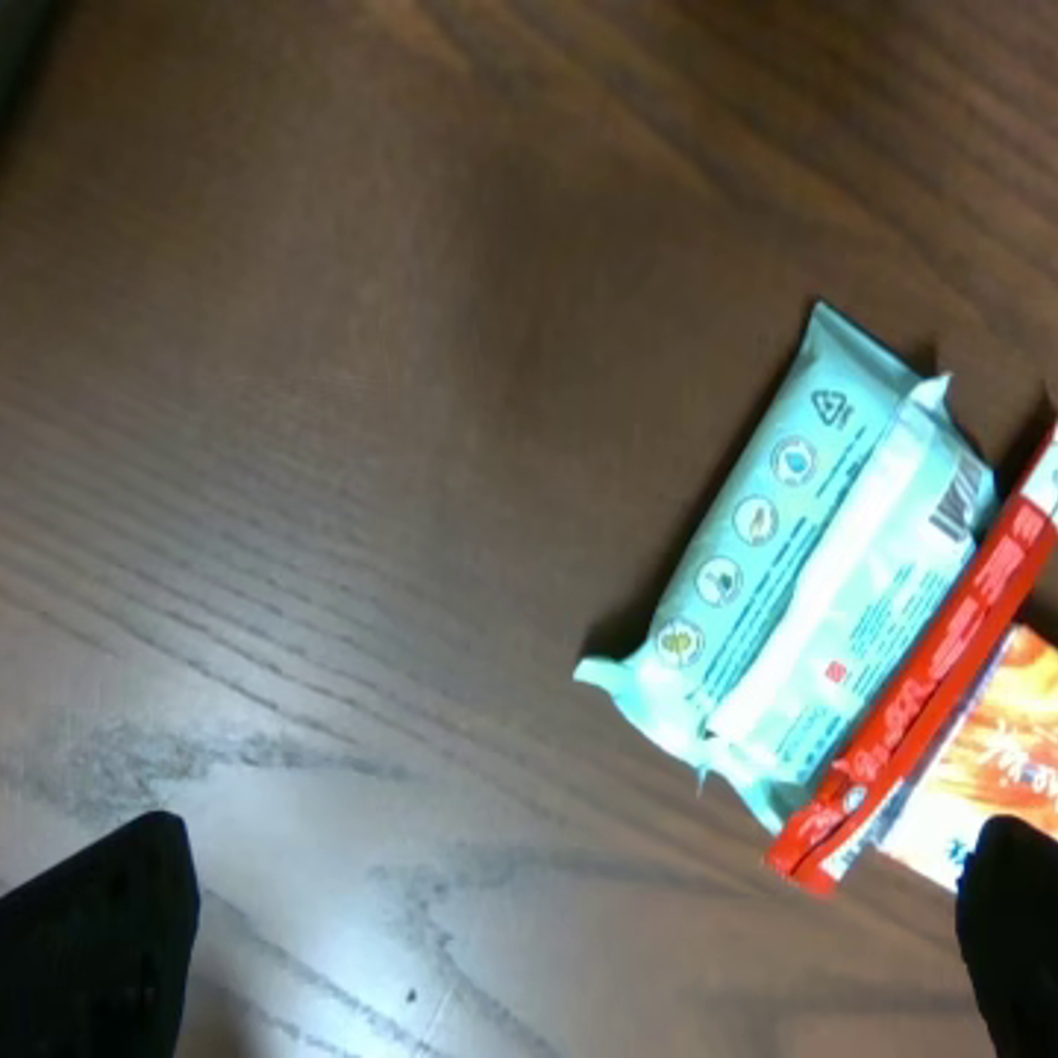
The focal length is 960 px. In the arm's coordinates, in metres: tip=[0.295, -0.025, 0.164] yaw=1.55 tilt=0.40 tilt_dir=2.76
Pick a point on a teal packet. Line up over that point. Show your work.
Teal packet: at (830, 553)
Where the gripper would land: (475, 598)
Gap right in the image ≈ 0.092 m
Gap up in the image ≈ 0.014 m
Image right, in the arm's axes = (cos(yaw), sin(yaw)) = (cos(1.55), sin(1.55)) = (0.021, 1.000)
Image up, in the arm's axes = (-sin(yaw), cos(yaw)) = (-1.000, 0.021)
Move = gap right · image right + gap up · image up = 0.092 · (0.021, 1.000) + 0.014 · (-1.000, 0.021) = (-0.012, 0.092) m
New position = tip + move = (0.295, -0.025) + (-0.012, 0.092) = (0.283, 0.067) m
Length of the move = √((-0.012)² + 0.092²) = 0.093 m
Lined up before moving (within 0.02 m)? 0.093 ≥ 0.02, so no
